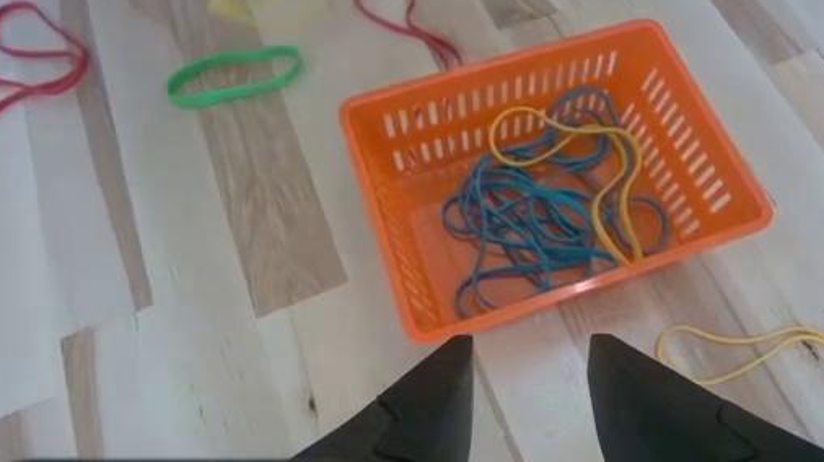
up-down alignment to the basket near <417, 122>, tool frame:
0.03 meters up.
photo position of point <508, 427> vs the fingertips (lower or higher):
Lower.
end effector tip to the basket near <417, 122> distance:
0.17 meters.
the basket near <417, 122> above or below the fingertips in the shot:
Above.
